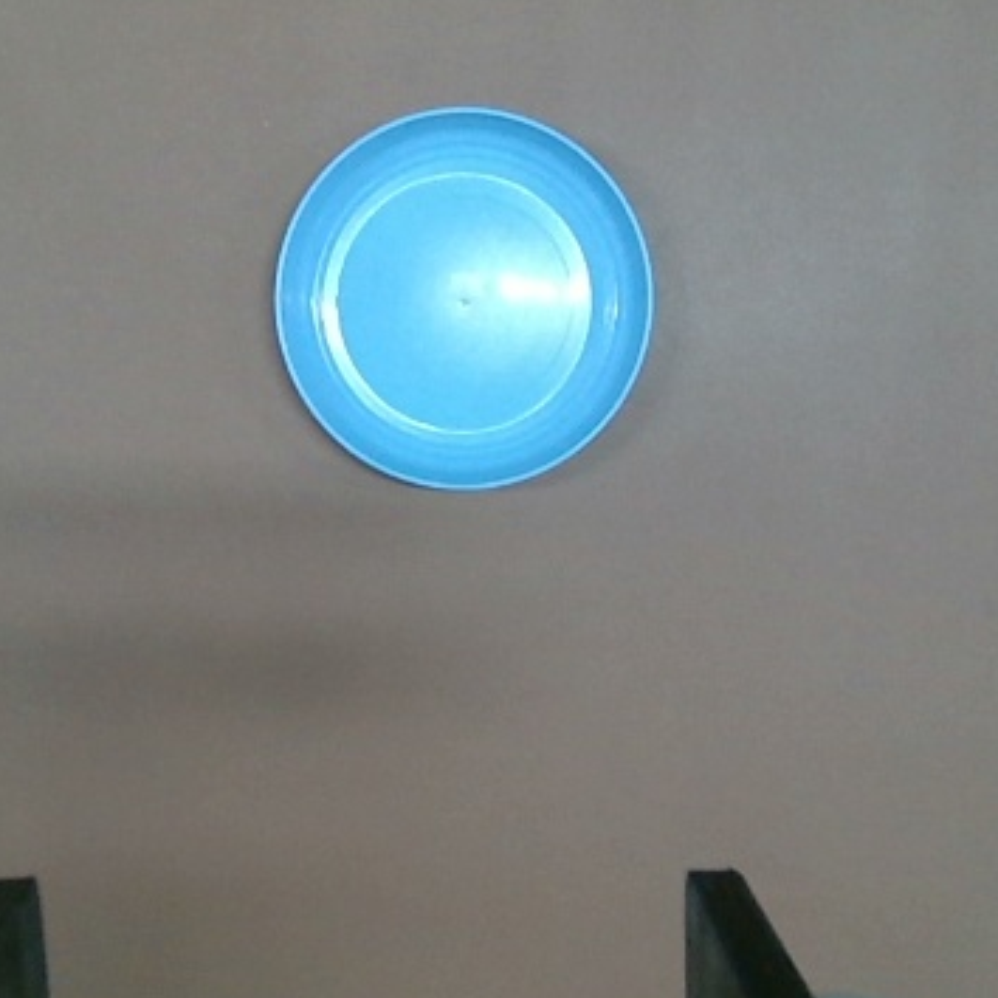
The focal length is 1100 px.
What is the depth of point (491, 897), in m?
0.63
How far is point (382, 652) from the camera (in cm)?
61.4
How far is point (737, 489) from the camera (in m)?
0.60
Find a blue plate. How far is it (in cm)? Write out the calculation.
Location: (463, 269)
Edge pixels: (465, 108), (465, 489)
Span in the image = 489 - 108 = 381 px
True span ≈ 19.8 cm
Distance = focal length · true span / span in the image = 1100 · 19.8 / 381 = 57.2 cm
